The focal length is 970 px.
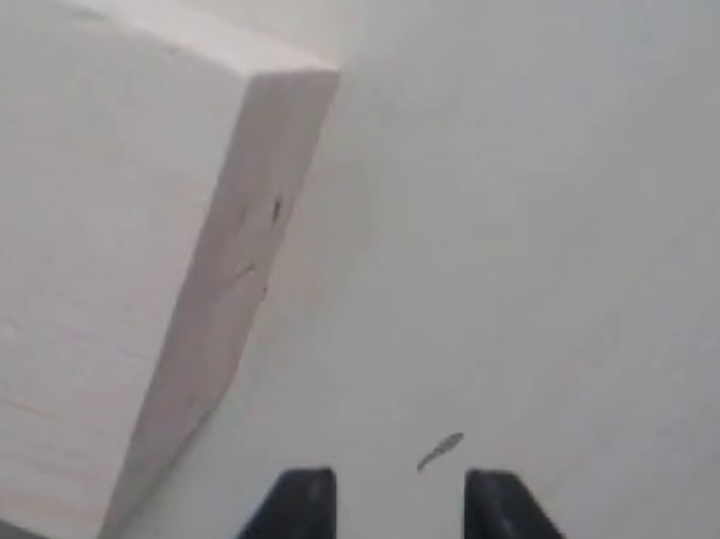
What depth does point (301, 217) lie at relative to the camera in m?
0.215

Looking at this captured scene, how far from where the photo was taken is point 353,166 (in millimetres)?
212

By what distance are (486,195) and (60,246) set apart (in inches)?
3.88

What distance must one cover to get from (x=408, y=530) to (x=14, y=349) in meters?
0.113

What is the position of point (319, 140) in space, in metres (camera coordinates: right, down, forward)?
(-0.009, -0.028, 0.212)

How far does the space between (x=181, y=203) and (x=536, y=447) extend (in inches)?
4.49

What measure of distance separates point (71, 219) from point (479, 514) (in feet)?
0.240

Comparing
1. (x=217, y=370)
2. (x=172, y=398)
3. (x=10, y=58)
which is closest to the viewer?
(x=10, y=58)

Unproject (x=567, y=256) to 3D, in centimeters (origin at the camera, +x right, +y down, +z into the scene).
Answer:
(4.5, -0.3, 20.9)

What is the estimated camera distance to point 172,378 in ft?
0.522

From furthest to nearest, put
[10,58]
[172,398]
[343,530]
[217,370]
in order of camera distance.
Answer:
[343,530] > [217,370] > [172,398] > [10,58]

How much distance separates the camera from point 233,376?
224mm

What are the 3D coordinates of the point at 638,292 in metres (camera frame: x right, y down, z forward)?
(0.060, 0.005, 0.208)

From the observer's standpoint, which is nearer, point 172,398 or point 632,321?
point 172,398

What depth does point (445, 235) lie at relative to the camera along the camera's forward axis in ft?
0.695

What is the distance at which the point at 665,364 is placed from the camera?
0.210 meters

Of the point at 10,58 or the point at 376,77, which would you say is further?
the point at 376,77

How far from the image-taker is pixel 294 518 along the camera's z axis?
0.330ft

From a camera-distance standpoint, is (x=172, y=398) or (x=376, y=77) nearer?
(x=172, y=398)

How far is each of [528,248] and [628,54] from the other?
1.79 inches

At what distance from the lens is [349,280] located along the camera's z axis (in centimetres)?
21.7

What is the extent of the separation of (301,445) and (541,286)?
0.067 metres

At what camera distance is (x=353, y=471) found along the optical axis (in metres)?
0.225
